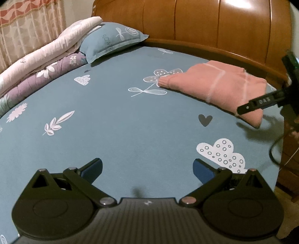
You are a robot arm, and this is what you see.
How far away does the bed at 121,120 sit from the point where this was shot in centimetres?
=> Estimated at 33.9 cm.
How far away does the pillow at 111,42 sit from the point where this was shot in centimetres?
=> Estimated at 67.9 cm.
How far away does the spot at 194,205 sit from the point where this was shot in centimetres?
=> Estimated at 5.7 cm.
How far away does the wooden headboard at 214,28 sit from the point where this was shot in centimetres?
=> Estimated at 49.2 cm.
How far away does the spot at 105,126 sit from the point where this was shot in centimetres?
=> Estimated at 32.7 cm.
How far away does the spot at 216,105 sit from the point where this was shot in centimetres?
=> Estimated at 34.7 cm.
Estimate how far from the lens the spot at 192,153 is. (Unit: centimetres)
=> Roughly 25.5 cm from the viewpoint.
